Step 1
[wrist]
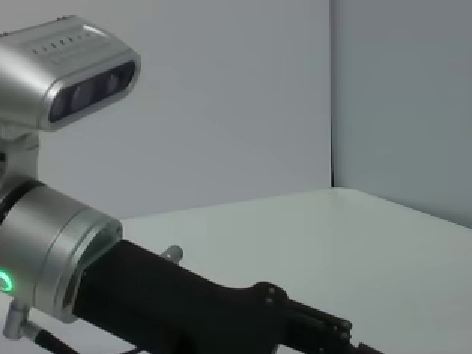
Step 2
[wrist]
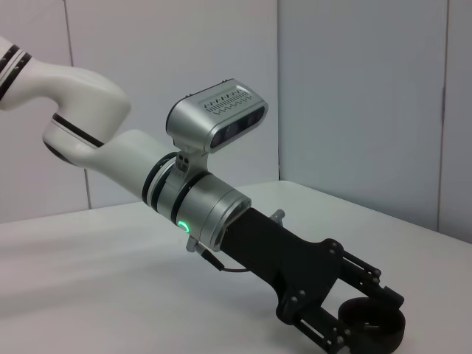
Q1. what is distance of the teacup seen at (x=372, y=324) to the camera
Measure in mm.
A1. About 390 mm

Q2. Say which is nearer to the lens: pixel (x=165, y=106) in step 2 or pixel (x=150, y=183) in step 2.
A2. Pixel (x=150, y=183) in step 2

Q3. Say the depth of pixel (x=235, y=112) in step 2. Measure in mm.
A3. About 357 mm

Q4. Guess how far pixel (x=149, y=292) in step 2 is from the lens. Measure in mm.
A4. About 492 mm

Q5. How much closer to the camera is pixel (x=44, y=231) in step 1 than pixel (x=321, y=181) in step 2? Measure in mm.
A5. 456 mm

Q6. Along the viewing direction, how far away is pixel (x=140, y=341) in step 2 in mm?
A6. About 399 mm

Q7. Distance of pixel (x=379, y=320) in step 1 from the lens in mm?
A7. About 595 mm

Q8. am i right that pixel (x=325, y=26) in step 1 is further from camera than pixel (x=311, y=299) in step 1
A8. Yep

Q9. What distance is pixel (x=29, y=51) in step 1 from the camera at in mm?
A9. About 408 mm

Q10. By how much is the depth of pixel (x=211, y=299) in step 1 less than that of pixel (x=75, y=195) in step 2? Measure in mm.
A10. 382 mm

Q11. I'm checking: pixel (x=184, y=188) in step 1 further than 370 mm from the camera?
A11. Yep

